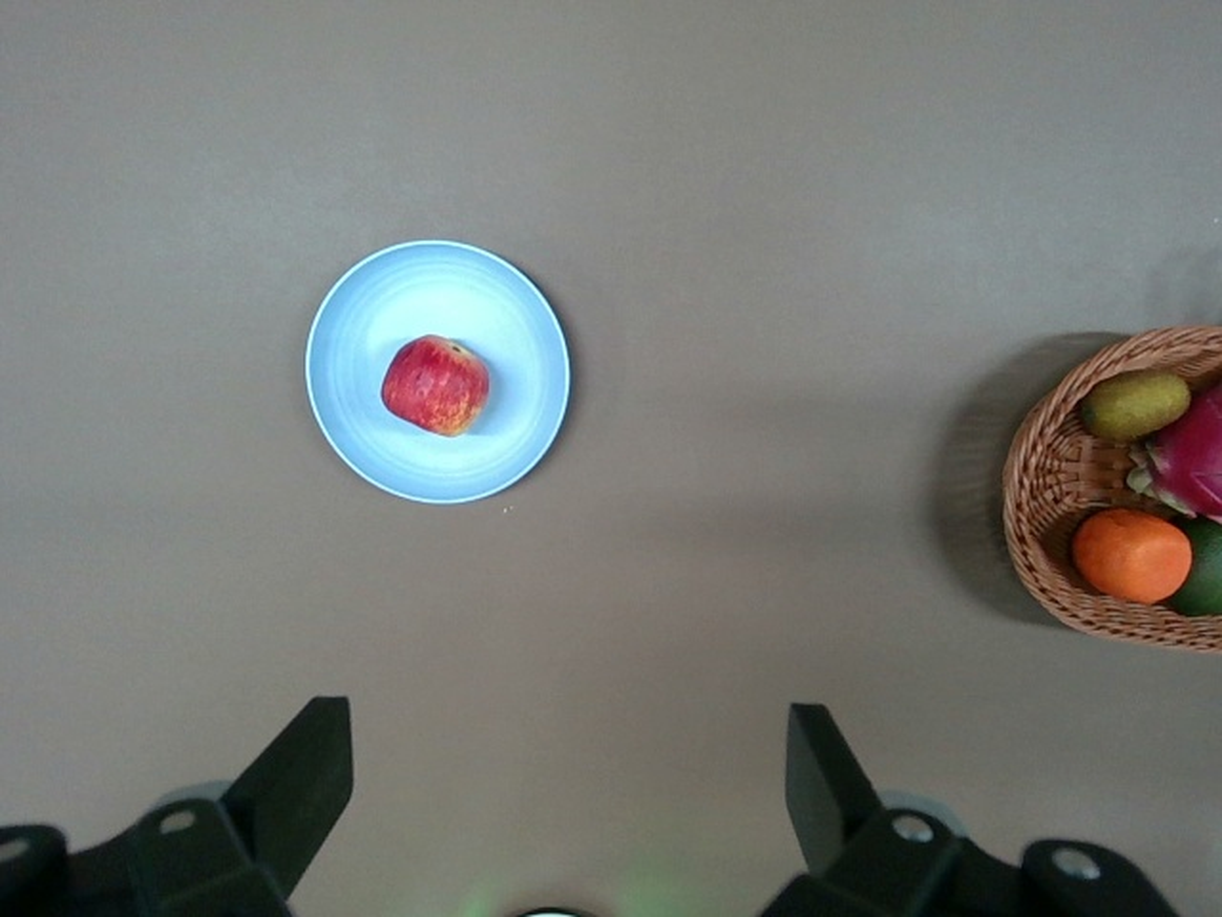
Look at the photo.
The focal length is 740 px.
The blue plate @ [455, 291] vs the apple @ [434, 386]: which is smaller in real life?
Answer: apple
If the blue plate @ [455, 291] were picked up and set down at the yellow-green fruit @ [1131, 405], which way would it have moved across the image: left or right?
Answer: right
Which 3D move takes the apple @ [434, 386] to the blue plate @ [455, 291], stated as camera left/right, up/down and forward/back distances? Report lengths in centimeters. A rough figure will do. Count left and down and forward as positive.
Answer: [+0, -8, +5]
